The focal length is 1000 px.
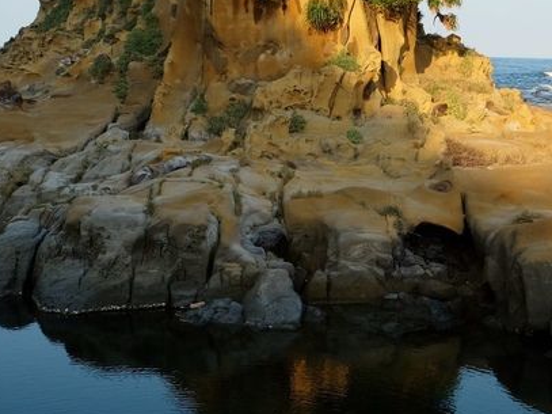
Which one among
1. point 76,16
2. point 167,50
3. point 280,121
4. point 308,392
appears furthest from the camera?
point 76,16

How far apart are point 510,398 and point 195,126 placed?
18.4 meters

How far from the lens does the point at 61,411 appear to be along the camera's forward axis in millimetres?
19280

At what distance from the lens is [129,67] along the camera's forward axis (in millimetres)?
43388

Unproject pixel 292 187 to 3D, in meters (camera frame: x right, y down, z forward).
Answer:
(0.46, -0.52, 27.55)

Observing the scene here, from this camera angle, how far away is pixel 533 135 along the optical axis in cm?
3286

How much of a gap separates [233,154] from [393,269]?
8.11 meters

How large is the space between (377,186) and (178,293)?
6.18 meters

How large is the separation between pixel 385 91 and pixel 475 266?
10320 millimetres

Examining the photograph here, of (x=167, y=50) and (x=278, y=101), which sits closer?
(x=278, y=101)

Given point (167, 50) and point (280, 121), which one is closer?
point (280, 121)

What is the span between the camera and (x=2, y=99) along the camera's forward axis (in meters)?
48.3

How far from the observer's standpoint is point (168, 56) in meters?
38.7

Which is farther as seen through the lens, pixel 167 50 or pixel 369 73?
pixel 167 50

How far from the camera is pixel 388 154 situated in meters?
30.3

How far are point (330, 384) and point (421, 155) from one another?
11.7m

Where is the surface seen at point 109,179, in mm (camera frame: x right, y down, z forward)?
(-4851, -823, 30664)

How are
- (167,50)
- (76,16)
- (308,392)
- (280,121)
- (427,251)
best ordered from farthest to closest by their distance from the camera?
1. (76,16)
2. (167,50)
3. (280,121)
4. (427,251)
5. (308,392)

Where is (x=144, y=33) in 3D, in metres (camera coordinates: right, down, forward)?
(-5.58, -7.49, 44.17)

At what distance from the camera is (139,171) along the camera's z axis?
30.8 m

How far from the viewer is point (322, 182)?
2788cm

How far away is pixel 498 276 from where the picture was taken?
24.0 meters

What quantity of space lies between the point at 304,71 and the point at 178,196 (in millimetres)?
8397
